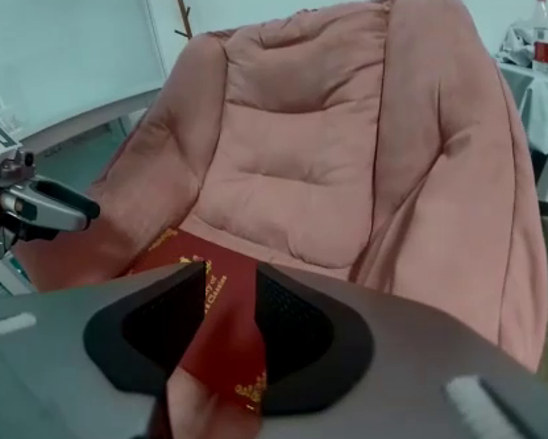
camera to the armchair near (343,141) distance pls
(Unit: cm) 32.4 cm.
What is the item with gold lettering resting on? The seat of a pink padded chair
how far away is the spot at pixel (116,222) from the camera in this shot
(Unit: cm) 30.1 cm.
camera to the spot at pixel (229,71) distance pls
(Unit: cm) 39.2 cm.
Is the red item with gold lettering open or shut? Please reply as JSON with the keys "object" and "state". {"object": "red item with gold lettering", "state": "shut"}
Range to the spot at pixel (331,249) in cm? 33.6 cm.
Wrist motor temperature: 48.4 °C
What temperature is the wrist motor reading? 48.4 °C
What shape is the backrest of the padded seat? It is tall and padded, with a gently rounded top.
